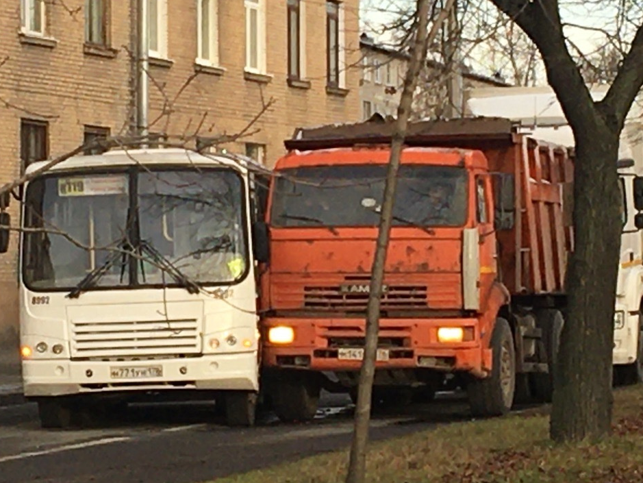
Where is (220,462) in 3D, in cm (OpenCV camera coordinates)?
(-76, 167, 1583)

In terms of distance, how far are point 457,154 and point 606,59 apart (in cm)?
351

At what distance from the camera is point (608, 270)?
14.8 metres

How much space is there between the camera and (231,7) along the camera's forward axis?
43.5m

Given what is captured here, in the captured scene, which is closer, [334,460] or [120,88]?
[334,460]

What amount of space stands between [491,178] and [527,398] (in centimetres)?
413

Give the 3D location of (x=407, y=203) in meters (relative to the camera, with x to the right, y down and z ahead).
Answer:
(0.82, -0.37, 20.18)

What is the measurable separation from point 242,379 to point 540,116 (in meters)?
8.36

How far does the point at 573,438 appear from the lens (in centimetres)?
1468

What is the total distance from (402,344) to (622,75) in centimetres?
590

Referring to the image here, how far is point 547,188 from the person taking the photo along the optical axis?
23.3 m

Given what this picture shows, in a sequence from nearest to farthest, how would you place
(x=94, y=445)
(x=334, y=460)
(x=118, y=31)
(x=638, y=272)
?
(x=334, y=460) → (x=94, y=445) → (x=638, y=272) → (x=118, y=31)

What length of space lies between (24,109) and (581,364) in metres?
6.87

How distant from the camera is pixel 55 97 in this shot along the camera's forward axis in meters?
37.7

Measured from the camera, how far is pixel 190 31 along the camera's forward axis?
1652 inches

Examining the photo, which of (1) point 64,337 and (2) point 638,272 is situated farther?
(2) point 638,272

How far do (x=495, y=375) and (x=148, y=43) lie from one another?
2074cm

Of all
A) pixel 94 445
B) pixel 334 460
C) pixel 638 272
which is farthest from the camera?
pixel 638 272

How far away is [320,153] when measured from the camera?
67.3 feet

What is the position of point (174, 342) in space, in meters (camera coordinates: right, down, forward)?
(-1.37, 0.94, 19.47)

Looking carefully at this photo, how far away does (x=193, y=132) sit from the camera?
761 cm

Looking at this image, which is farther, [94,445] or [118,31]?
[118,31]

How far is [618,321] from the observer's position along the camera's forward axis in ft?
84.3
